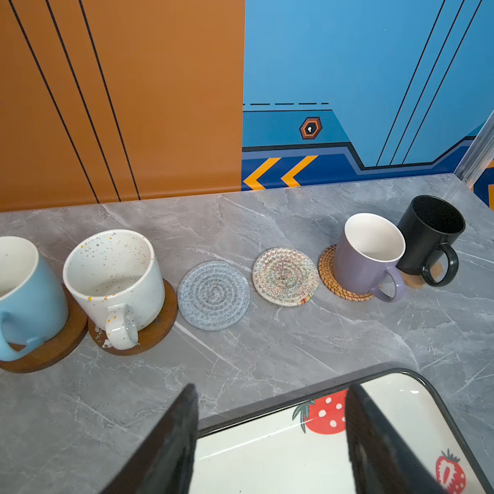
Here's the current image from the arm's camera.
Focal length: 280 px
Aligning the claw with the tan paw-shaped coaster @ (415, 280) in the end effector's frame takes 24.2 cm right and 17.3 cm down.
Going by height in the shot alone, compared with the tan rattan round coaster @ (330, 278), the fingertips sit lower.
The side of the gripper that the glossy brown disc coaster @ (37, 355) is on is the left.
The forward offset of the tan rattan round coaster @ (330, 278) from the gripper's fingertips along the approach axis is 31.3 cm.
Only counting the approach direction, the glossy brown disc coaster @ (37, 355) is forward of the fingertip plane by 17.5 cm.
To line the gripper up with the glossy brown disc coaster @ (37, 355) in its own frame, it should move 27.2 cm left and 16.7 cm down.
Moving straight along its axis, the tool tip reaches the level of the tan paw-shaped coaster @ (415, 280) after 32.2 cm.
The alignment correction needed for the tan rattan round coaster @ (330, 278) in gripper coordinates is 9.7 cm right and 16.2 cm down.
